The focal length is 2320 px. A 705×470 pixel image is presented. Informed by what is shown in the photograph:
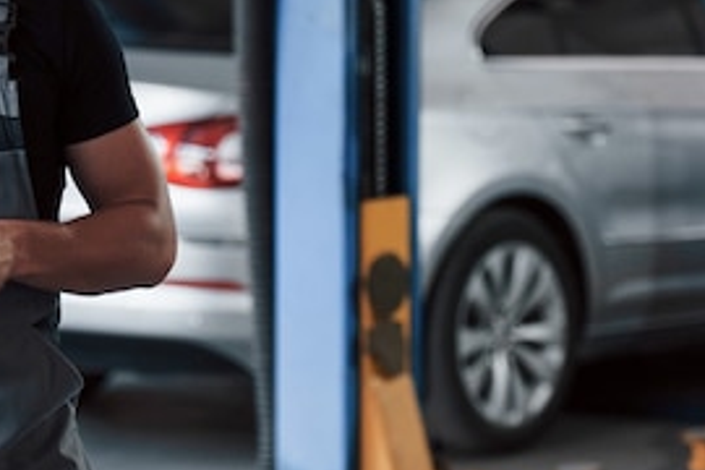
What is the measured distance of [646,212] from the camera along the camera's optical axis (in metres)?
6.85

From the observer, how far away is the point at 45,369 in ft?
7.97

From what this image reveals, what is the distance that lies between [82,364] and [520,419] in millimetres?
1243

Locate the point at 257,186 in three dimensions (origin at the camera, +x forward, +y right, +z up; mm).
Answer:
(4999, -205, 104)

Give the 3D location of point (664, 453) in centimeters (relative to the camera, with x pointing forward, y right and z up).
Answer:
(681, 90, -63)

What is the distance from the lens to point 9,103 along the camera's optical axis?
237 cm

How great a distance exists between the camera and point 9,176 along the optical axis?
2377 mm

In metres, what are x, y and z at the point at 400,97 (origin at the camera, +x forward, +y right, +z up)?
(5.18, 0.11, 0.31)

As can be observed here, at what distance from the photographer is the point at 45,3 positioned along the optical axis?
7.96ft

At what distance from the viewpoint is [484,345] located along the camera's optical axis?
6.40 m

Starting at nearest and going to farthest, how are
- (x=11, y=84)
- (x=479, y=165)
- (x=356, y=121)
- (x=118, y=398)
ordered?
(x=11, y=84) → (x=356, y=121) → (x=479, y=165) → (x=118, y=398)

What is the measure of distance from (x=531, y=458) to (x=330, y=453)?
161 cm

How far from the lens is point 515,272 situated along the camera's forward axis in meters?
6.45

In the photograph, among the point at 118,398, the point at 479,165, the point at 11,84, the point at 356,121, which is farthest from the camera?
the point at 118,398

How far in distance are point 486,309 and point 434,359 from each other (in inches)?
9.8

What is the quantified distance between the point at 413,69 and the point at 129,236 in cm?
281

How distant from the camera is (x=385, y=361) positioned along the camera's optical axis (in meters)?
5.12

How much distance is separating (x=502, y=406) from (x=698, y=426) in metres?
0.94

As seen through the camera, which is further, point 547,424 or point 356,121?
point 547,424

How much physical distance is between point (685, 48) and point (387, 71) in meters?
2.22

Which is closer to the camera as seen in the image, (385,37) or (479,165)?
(385,37)

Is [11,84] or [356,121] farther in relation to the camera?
[356,121]

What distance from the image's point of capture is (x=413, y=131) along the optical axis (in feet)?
17.1
